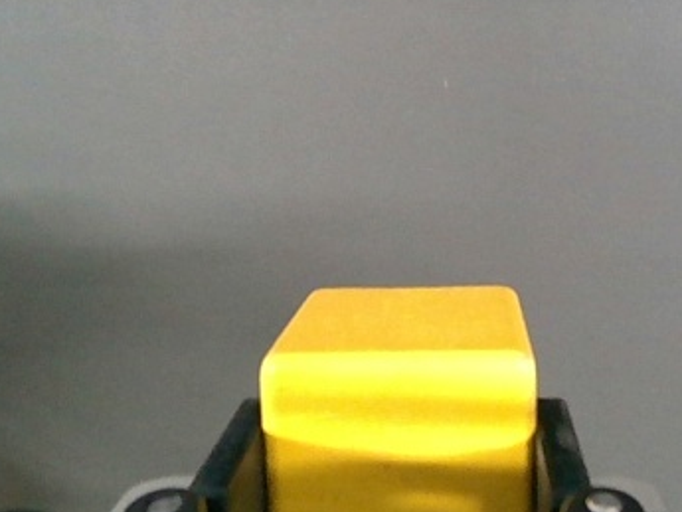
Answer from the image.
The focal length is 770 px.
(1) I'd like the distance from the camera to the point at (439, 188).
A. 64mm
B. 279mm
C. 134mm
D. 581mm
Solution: D.
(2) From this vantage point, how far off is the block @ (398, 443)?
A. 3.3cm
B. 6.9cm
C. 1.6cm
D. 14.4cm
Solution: D.
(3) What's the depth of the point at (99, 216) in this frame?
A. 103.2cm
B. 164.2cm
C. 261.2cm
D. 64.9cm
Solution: D.
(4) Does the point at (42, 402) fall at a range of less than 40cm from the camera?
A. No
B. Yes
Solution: A.
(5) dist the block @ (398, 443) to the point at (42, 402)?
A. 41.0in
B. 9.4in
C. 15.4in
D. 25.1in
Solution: D.
